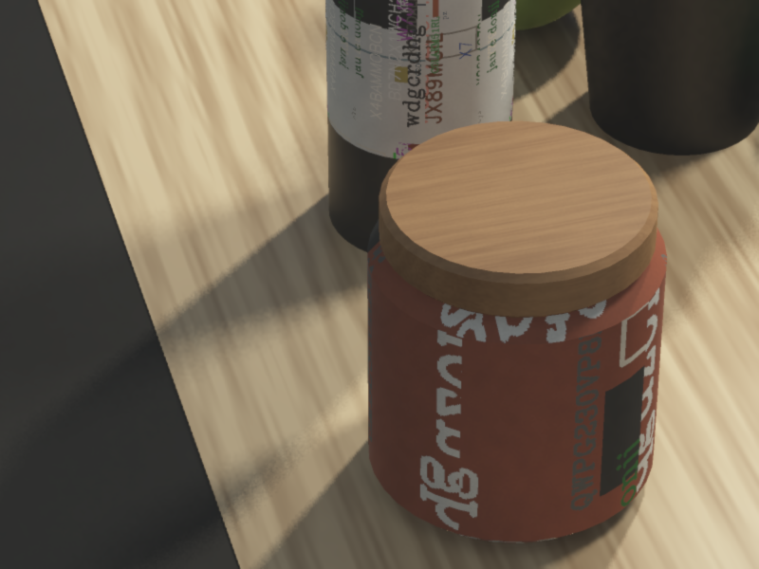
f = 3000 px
<question>Figure out whether the spot at (527, 31) or the spot at (640, 548) is nearer the camera.
Options: the spot at (527, 31) | the spot at (640, 548)</question>
<answer>the spot at (640, 548)</answer>
<question>The spot at (749, 349) to the jar located at (514, 331), how far?
Options: 8.7 centimetres | 5.2 centimetres | 24.5 centimetres | 14.6 centimetres</question>
<answer>14.6 centimetres</answer>
<question>Order the spot at (634, 151) and the spot at (602, 323) by distance to the camera: which is closest?
Options: the spot at (634, 151) | the spot at (602, 323)</question>
<answer>the spot at (602, 323)</answer>
